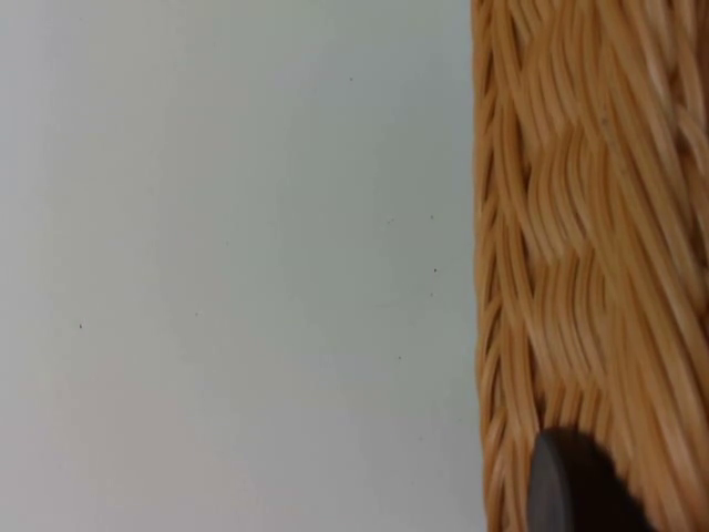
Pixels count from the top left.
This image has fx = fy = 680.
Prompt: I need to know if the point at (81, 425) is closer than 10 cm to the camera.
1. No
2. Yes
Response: 1

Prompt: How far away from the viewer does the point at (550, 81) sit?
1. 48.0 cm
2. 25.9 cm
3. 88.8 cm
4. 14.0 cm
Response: 4

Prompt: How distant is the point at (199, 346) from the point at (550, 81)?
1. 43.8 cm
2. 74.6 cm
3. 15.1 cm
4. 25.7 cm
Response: 3

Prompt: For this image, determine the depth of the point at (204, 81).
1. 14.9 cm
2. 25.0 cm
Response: 2

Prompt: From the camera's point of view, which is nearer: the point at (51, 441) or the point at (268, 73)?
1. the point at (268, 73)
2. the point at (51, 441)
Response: 2

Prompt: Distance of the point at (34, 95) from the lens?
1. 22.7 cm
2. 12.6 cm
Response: 1

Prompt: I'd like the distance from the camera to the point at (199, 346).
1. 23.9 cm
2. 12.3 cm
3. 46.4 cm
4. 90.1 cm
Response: 1

